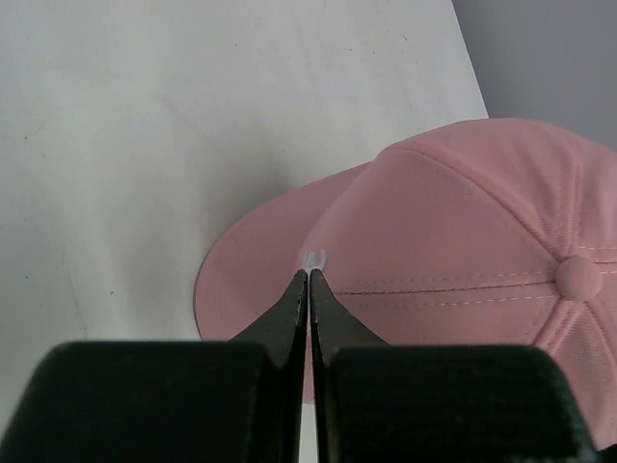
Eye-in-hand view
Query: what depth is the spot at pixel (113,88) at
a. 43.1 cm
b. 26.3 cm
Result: b
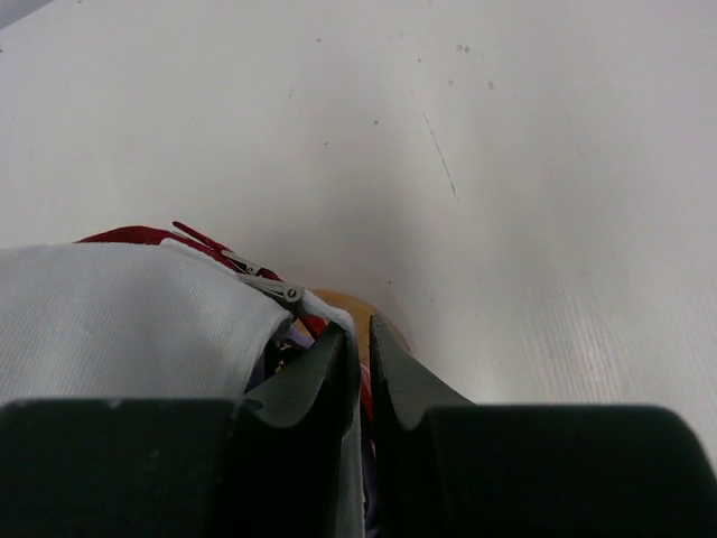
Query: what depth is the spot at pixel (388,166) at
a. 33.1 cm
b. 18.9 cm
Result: a
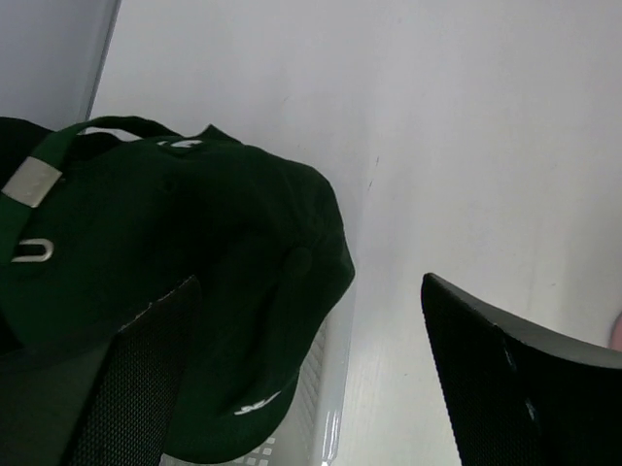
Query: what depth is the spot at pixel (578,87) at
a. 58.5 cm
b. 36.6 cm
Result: b
